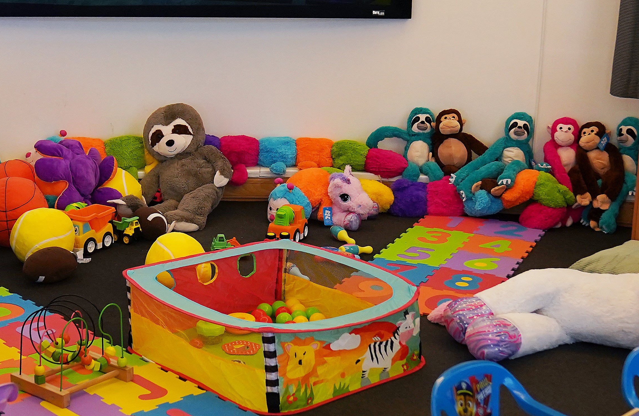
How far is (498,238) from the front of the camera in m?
5.19

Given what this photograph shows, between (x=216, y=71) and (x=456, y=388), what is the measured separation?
3.64 metres

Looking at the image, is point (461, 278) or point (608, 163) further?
point (608, 163)

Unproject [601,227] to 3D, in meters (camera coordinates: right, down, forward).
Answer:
(1.39, 0.09, 5.37)

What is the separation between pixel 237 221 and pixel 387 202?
78 centimetres

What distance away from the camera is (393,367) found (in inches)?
139

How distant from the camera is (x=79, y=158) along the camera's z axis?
5.08 metres

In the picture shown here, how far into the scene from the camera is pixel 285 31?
5.68 metres

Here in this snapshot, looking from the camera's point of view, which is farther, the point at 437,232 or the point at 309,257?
the point at 437,232

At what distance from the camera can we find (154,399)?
3.33 meters

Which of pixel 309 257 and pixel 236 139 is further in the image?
pixel 236 139

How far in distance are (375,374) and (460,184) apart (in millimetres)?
2275

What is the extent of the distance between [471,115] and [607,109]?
717 millimetres

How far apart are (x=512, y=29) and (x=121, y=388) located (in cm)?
328

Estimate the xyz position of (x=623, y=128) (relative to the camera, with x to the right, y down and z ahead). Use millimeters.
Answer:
(1557, -411, 5591)

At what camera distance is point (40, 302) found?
417 centimetres

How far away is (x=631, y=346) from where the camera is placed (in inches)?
152

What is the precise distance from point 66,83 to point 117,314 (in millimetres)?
1839

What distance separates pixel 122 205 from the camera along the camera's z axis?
5.06 metres

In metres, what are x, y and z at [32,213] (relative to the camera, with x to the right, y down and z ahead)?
(-1.23, 0.02, 4.58)

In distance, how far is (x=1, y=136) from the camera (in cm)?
547
